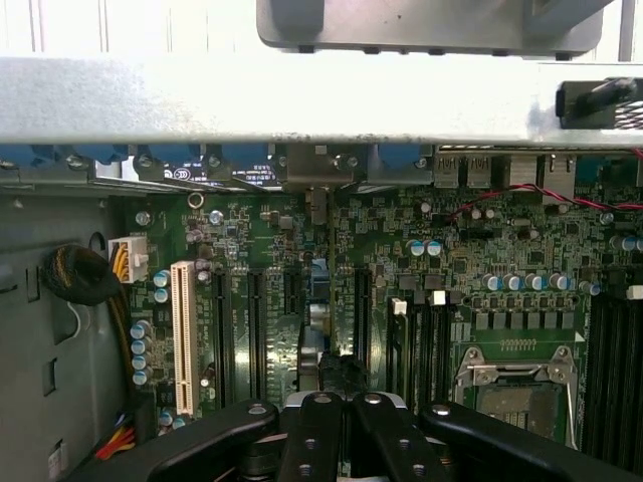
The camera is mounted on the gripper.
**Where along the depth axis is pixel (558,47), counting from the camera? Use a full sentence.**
In camera coordinates, pixel (558,47) has a depth of 9.4 in.

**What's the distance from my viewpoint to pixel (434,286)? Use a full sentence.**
From the lens, pixel (434,286) is about 9.0 in away.

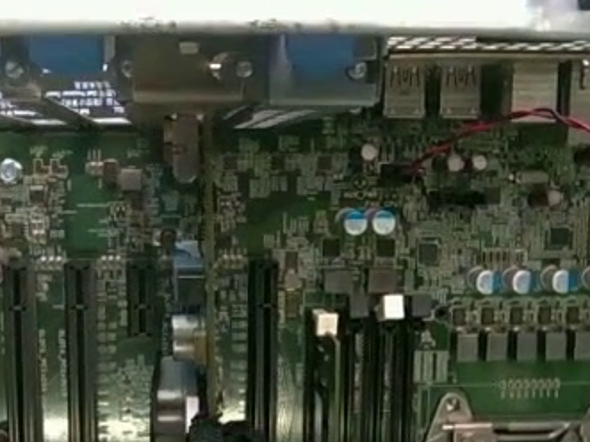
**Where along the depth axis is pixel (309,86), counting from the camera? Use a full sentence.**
In camera coordinates, pixel (309,86) has a depth of 5.1 in.

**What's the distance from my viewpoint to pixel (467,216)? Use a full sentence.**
From the lens, pixel (467,216) is about 9.9 in away.

